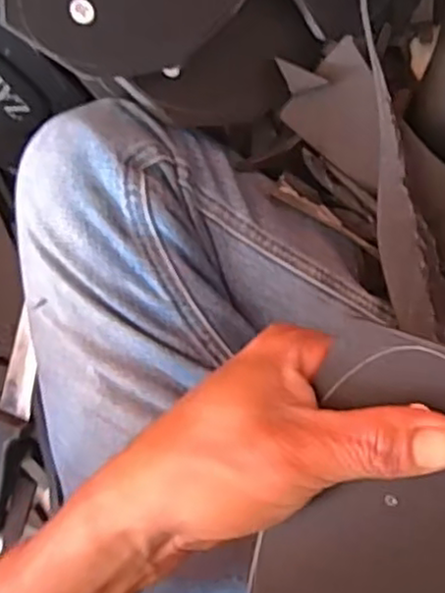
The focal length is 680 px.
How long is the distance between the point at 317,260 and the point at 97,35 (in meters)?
0.166

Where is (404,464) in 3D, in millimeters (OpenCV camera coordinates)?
(60, 55, 215)

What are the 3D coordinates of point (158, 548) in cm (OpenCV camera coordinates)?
(-2.1, 9.0, 25.3)

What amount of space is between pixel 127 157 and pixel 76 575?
20.2cm

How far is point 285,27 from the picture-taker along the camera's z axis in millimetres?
404

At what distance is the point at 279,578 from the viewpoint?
0.793 feet

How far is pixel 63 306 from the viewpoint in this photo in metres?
0.382

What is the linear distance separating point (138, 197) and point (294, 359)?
15.5 cm

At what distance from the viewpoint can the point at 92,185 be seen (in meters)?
0.365

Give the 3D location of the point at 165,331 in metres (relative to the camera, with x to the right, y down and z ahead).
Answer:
(-0.028, 0.018, 0.370)

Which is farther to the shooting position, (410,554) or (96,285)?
(96,285)

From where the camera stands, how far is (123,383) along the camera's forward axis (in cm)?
38.1

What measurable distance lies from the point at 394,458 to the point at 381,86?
0.249 metres

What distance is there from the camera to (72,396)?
395mm

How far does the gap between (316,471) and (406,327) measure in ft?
0.652

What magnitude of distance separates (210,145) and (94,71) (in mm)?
80

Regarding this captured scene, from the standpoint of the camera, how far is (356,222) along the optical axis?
1.362 ft

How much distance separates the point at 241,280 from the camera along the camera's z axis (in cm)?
39.0

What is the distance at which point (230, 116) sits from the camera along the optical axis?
0.409m
